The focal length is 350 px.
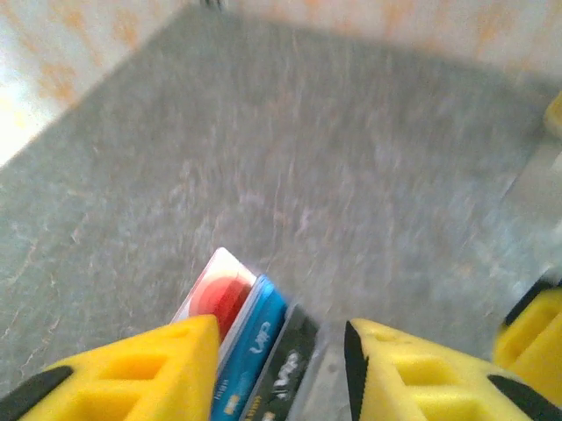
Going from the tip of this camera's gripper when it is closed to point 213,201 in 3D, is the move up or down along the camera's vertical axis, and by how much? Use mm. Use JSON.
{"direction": "up", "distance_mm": 46}

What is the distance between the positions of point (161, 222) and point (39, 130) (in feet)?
0.790

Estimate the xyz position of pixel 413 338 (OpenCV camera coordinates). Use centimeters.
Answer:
(3.1, 2.9, 7.9)

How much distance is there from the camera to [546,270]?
32.9 centimetres

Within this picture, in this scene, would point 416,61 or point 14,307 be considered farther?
point 416,61

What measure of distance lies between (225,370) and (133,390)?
15.7cm

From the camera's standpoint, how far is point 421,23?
53.7 centimetres

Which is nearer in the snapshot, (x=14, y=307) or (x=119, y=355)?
(x=119, y=355)

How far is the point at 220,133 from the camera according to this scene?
443 mm

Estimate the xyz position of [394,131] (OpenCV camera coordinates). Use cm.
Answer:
(15.0, -10.2, 43.7)

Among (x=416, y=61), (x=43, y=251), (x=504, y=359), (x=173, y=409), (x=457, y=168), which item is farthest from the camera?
(x=416, y=61)

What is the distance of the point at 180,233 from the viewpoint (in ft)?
1.192

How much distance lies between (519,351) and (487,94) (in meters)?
0.416

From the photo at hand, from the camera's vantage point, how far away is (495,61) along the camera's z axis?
20.16 inches

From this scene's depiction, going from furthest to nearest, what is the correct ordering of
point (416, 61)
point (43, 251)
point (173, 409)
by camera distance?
point (416, 61)
point (43, 251)
point (173, 409)

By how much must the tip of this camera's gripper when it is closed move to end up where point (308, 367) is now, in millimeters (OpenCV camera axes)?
(24, 87, 175)

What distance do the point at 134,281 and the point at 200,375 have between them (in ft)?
0.930

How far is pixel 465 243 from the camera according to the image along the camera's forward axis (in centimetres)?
34.7

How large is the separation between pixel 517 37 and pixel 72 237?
63.9 centimetres

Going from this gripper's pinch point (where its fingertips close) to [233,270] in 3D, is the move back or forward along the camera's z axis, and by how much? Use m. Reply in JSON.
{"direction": "forward", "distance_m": 0.138}

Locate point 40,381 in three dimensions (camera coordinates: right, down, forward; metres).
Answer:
(-0.044, 0.032, 0.064)

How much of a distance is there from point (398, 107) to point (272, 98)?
0.558 ft

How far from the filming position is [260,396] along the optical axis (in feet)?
0.722

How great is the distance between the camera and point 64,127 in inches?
18.08

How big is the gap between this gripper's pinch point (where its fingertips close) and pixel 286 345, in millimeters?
155

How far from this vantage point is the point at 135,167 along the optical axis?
0.416 metres

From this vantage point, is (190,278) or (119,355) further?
(190,278)
